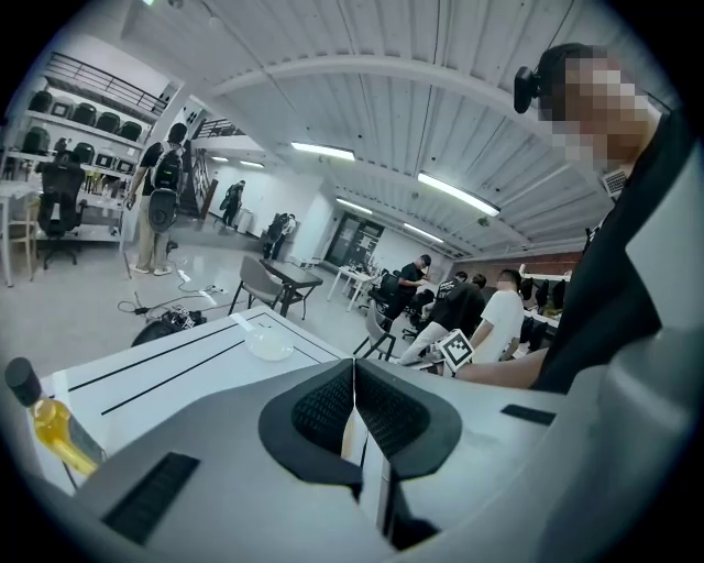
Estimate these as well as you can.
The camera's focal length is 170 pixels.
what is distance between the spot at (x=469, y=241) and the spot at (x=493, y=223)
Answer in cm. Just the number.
185
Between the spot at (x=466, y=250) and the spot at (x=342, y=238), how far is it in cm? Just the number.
385
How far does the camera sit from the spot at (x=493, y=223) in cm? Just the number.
263
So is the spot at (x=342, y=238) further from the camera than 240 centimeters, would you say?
Yes.
